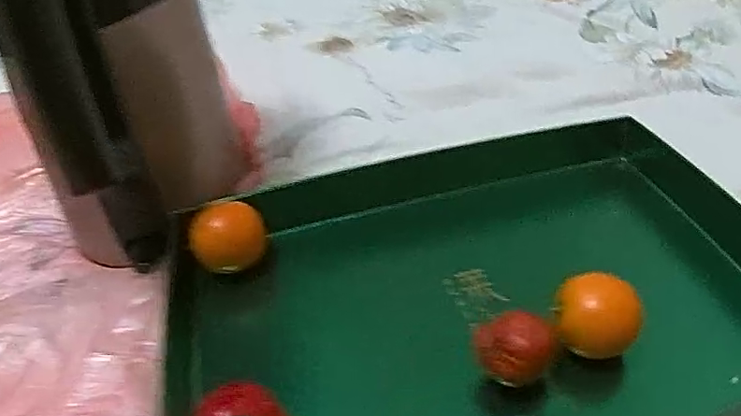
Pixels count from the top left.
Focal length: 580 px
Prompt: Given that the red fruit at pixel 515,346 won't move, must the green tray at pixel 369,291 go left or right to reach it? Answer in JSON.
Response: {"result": "right"}

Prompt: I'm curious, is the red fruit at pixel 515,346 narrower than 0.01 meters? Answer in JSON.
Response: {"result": false}

